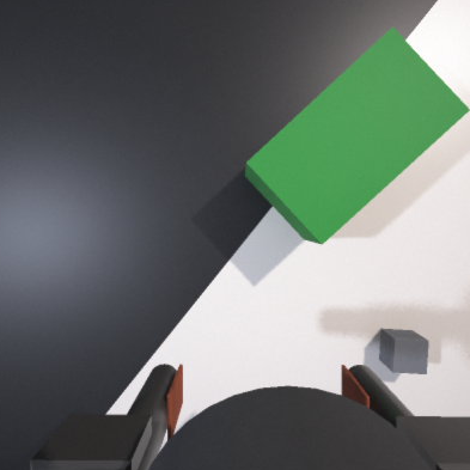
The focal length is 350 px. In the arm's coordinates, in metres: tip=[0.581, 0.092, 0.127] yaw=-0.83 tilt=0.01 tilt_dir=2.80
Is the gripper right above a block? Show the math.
Block: at (354, 139)
Where the gripper would land: (252, 314)
Gap right in the image ≈ 0.050 m
Gap up in the image ≈ 0.103 m
Image right, in the arm's axes = (cos(yaw), sin(yaw)) = (cos(-0.83), sin(-0.83)) = (0.675, -0.738)
Image up, in the arm's axes = (-sin(yaw), cos(yaw)) = (0.738, 0.675)
Move = gap right × image right + gap up × image up = 0.050 × (0.675, -0.738) + 0.103 × (0.738, 0.675) = (0.110, 0.033) m
Target = tip + move = (0.581, 0.092) + (0.110, 0.033) = (0.691, 0.125) m
Distance to move = √(0.110² + 0.033²) = 0.115 m
Lined up (within 0.02 m)? 0.115 ≥ 0.02, so no
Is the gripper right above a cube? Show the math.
Cube: at (403, 351)
Where the gripper would land: (252, 314)
Gap right in the image ≈ 0.090 m
Gap up in the image ≈ -0.016 m
Image right, in the arm's axes = (cos(yaw), sin(yaw)) = (cos(-0.83), sin(-0.83)) = (0.675, -0.738)
Image up, in the arm's axes = (-sin(yaw), cos(yaw)) = (0.738, 0.675)
Move = gap right × image right + gap up × image up = 0.090 × (0.675, -0.738) + (-0.016) × (0.738, 0.675) = (0.049, -0.077) m
Target = tip + move = (0.581, 0.092) + (0.049, -0.077) = (0.630, 0.015) m
Distance to move = √(0.049² + (-0.077)²) = 0.091 m
Lined up (within 0.02 m)? 0.091 ≥ 0.02, so no
